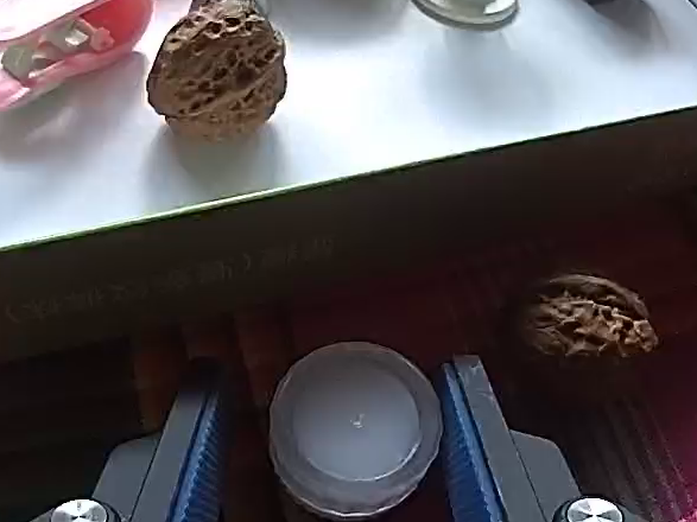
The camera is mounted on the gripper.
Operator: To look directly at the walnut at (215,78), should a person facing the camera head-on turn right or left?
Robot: Right.
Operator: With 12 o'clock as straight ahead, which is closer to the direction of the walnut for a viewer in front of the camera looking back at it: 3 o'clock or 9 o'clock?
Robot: 3 o'clock.
